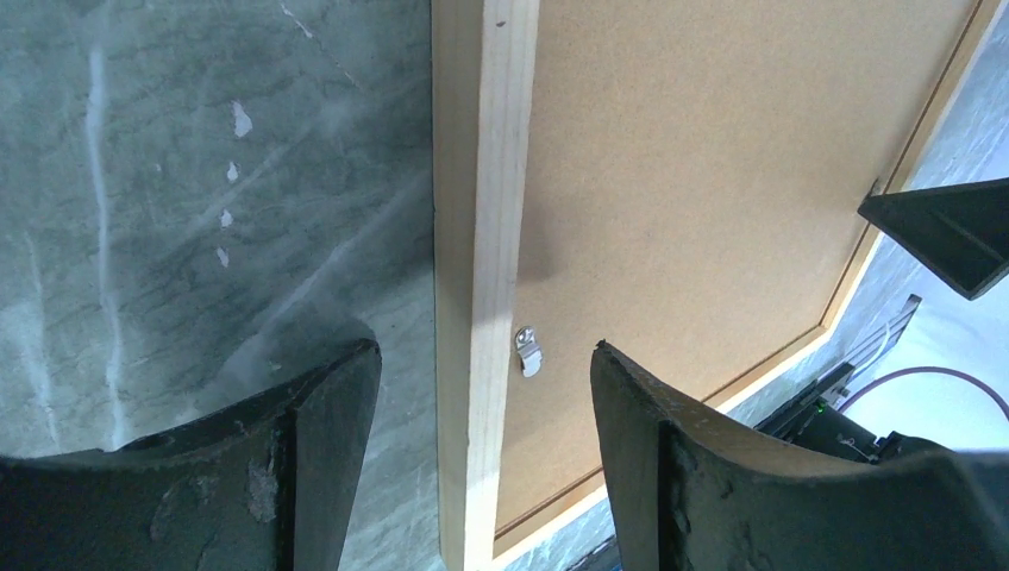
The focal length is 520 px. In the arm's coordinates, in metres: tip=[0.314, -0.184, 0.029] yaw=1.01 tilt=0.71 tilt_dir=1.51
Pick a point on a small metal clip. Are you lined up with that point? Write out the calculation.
Small metal clip: at (531, 351)
Where the gripper would land if it went straight down: (481, 348)
Offset right in the image ≈ 0.028 m
Offset up in the image ≈ -0.022 m
Image right, in the arm's axes = (cos(yaw), sin(yaw)) = (cos(1.01), sin(1.01)) = (0.532, 0.847)
Image up, in the arm's axes = (-sin(yaw), cos(yaw)) = (-0.847, 0.532)
Move = offset right × image right + offset up × image up = 0.028 × (0.532, 0.847) + (-0.022) × (-0.847, 0.532) = (0.034, 0.012) m
New position = tip + move = (0.314, -0.184) + (0.034, 0.012) = (0.348, -0.172) m
Length of the move = √(0.034² + 0.012²) = 0.036 m
Lined up (within 0.02 m)? 0.036 ≥ 0.02, so no
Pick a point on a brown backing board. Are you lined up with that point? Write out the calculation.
Brown backing board: at (726, 112)
Where the gripper would land if it went straight down: (481, 348)
Offset right in the image ≈ 0.112 m
Offset up in the image ≈ 0.050 m
Image right, in the arm's axes = (cos(yaw), sin(yaw)) = (cos(1.01), sin(1.01)) = (0.532, 0.847)
Image up, in the arm's axes = (-sin(yaw), cos(yaw)) = (-0.847, 0.532)
Move = offset right × image right + offset up × image up = 0.112 × (0.532, 0.847) + 0.050 × (-0.847, 0.532) = (0.017, 0.121) m
New position = tip + move = (0.314, -0.184) + (0.017, 0.121) = (0.331, -0.063) m
Length of the move = √(0.017² + 0.121²) = 0.122 m
Lined up (within 0.02 m)? 0.122 ≥ 0.02, so no
